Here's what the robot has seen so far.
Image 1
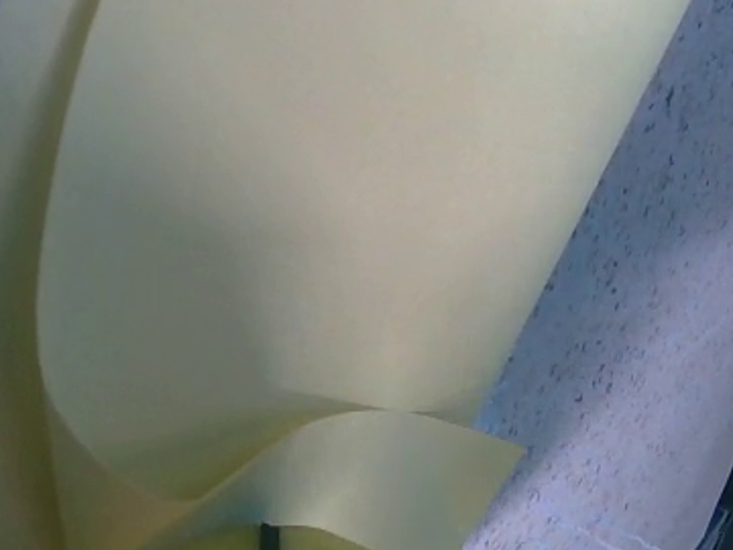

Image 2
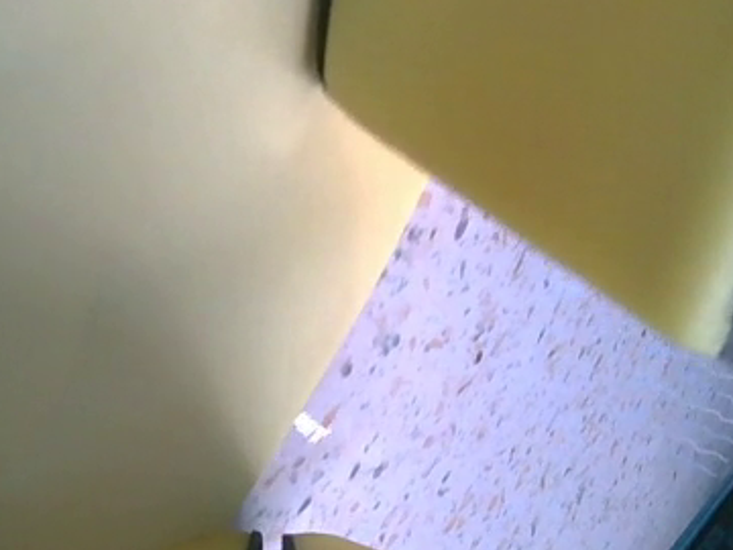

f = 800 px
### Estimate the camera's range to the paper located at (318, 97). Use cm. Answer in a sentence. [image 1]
The distance between the lens and the paper located at (318, 97) is 7.4 cm.

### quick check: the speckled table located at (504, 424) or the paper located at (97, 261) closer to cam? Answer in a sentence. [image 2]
Between the speckled table located at (504, 424) and the paper located at (97, 261), the one closer to the camera is the paper.

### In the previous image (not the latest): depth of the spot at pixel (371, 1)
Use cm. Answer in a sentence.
The z-distance from the camera to the spot at pixel (371, 1) is 7.5 cm.

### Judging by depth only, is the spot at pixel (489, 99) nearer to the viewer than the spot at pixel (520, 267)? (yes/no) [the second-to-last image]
yes

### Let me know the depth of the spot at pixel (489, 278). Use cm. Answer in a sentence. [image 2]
The spot at pixel (489, 278) lies at roughly 12.2 cm from the camera.

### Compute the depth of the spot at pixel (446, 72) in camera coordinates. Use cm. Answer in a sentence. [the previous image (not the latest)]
The spot at pixel (446, 72) lies at roughly 9.0 cm from the camera.

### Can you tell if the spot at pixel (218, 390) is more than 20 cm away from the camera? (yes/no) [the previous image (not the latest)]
no

